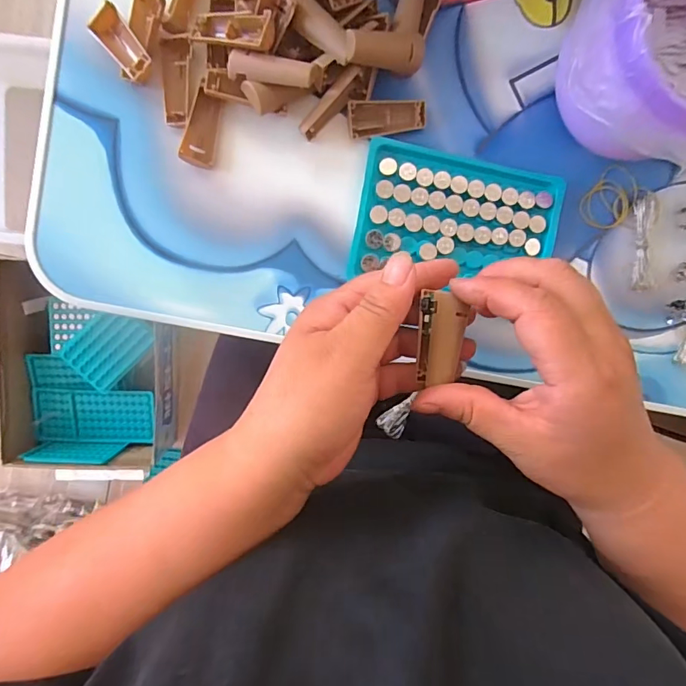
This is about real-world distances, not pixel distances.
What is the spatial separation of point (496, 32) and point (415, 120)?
8.0 centimetres

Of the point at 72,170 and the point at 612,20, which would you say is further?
the point at 72,170

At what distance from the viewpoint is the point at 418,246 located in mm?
294

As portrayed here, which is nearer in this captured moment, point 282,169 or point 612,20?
point 612,20

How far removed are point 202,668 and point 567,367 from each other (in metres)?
0.18

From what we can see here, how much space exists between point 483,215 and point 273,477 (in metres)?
0.21

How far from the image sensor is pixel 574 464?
20.5 cm

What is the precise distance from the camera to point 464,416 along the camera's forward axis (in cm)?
21.9

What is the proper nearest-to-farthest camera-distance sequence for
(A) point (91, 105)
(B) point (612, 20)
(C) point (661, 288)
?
(B) point (612, 20) → (A) point (91, 105) → (C) point (661, 288)

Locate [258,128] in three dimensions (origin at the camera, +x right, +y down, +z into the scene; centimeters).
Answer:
(-5.3, -13.6, 28.5)

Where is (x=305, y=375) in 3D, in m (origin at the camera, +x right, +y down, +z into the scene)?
(-0.016, 0.014, 0.194)

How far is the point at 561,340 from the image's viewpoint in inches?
7.50

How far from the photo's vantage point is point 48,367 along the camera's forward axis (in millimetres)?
730

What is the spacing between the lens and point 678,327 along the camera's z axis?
320 mm

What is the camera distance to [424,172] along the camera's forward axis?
0.29 m

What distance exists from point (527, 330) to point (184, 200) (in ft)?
0.73

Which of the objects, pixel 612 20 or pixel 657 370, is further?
pixel 657 370

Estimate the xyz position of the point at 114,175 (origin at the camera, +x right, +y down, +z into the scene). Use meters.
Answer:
(-0.143, -0.105, 0.282)

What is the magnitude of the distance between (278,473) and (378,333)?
75 mm

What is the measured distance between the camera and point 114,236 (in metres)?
0.29

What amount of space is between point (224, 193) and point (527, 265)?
7.50 inches

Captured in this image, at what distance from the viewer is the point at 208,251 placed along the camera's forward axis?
0.29 meters

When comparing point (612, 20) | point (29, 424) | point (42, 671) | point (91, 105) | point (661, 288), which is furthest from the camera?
point (29, 424)
